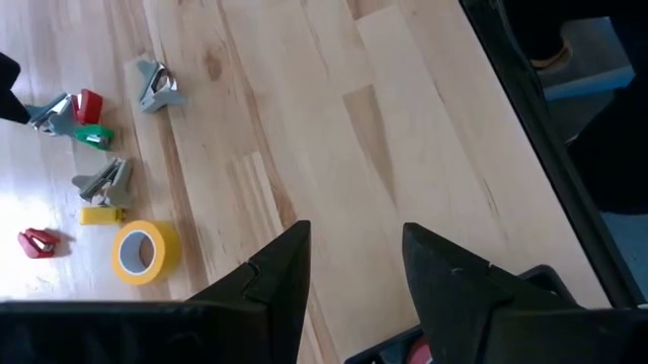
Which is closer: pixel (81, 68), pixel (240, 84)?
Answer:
Pixel (240, 84).
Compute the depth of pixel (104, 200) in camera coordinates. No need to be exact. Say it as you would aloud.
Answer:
Three hundred thirty millimetres.
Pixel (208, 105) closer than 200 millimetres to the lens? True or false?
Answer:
False.
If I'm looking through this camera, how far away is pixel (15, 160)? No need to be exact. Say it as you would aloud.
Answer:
Three hundred ninety-eight millimetres.
